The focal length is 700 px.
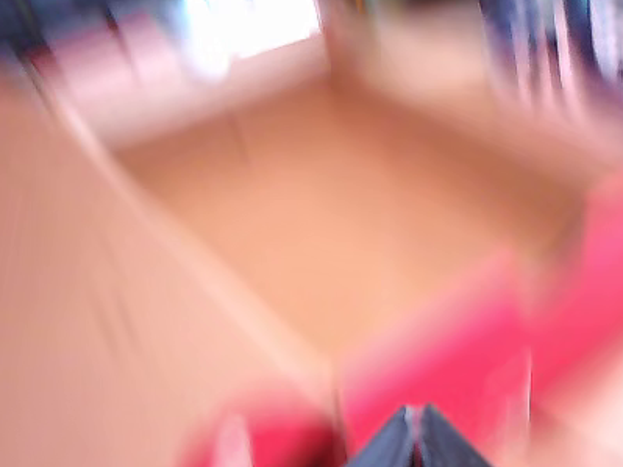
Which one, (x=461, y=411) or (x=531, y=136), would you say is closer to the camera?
(x=461, y=411)

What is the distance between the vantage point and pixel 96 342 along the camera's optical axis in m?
0.328

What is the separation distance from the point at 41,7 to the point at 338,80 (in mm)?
212

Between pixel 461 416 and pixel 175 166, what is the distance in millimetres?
337

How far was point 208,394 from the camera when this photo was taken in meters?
0.275

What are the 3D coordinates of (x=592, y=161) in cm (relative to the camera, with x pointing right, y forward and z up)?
(16.9, 41.3, 4.4)

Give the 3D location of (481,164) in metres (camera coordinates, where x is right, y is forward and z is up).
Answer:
(0.117, 0.481, 0.048)

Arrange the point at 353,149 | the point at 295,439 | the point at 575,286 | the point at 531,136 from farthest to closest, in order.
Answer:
the point at 353,149 → the point at 531,136 → the point at 575,286 → the point at 295,439

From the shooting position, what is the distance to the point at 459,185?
50.5 centimetres

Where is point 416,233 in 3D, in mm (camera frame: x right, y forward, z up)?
(71, 478, 0)

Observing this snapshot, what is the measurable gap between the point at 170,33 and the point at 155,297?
12.41 inches

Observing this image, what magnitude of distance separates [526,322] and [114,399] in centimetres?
17.4

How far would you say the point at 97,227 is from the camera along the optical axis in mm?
374

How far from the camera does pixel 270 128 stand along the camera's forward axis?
1.880 feet

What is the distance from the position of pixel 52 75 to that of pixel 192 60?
0.093 metres

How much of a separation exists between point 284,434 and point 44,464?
0.134 metres

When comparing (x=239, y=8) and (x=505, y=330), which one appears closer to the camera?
(x=505, y=330)

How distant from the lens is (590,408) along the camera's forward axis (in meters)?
0.343

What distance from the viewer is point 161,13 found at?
567 mm

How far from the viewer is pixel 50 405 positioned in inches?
12.75

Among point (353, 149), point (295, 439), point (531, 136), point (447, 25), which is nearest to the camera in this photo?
point (295, 439)

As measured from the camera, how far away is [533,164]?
445mm

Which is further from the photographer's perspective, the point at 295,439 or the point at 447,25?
the point at 447,25
